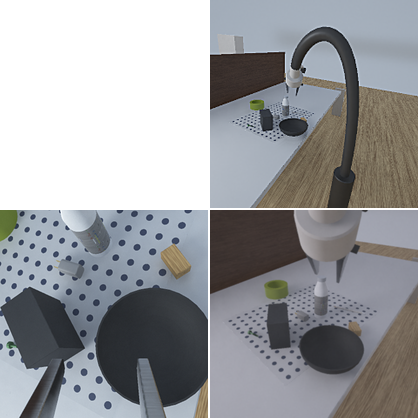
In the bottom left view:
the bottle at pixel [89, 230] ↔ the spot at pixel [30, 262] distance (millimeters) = 187
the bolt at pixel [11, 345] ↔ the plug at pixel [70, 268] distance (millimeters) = 189
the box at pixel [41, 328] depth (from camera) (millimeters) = 313
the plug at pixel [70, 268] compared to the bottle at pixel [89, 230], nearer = bottle
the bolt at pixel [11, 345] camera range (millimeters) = 425
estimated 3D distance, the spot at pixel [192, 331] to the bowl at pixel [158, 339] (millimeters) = 55
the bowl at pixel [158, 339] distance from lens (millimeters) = 350
